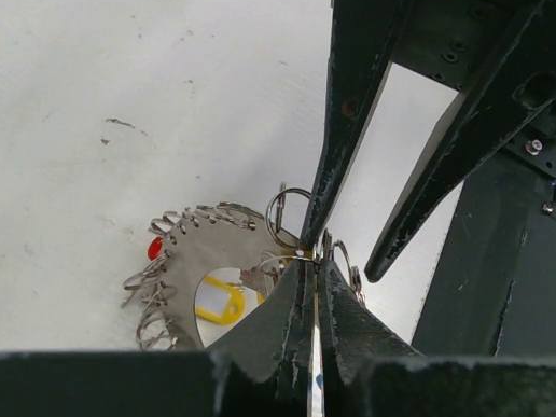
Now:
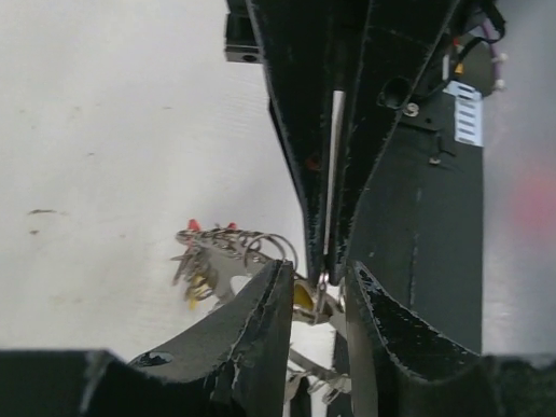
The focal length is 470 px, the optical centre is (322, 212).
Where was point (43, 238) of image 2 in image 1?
[113, 151]
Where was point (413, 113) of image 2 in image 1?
[535, 151]
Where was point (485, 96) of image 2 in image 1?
out of view
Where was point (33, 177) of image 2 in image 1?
[124, 85]
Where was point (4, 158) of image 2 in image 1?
[100, 57]
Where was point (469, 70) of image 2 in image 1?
out of view
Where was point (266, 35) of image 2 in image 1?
moved
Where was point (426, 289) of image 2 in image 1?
[512, 346]
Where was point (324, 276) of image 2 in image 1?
moved
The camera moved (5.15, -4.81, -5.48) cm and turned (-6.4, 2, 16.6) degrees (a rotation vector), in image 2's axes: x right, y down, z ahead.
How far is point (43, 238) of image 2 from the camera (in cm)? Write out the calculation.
Match in image 1: (113, 151)
Lens distortion: small
With the camera's turn undone = (113, 151) rotated by (6.4, -2, -16.6) degrees = (73, 163)
Parallax in y = 163 - 238 = -75 px
Pixels from centre = 163 - 212 = -49 px
Depth = (focal length × move down - pixels from centre × move ahead) / parallax = (470 × (-4.81) - (-49) × (-5.48)) / (-75) = (-2260.7 - 268.52) / (-75) = -2529.22 / (-75) = 33.7 cm
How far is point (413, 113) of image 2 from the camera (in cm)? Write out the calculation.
Match in image 1: (535, 151)
Lens distortion: small
With the camera's turn undone = (535, 151) rotated by (6.4, -2, -16.6) degrees = (487, 41)
Parallax in x = 487 - 413 = 74 px
Pixels from centre = 487 - 322 = 165 px
Depth = (focal length × move right - pixels from centre × move ahead) / parallax = (470 × 5.15 - 165 × (-5.48)) / 74 = (2420.5 - (-904.2)) / 74 = 3324.7 / 74 = 44.9 cm
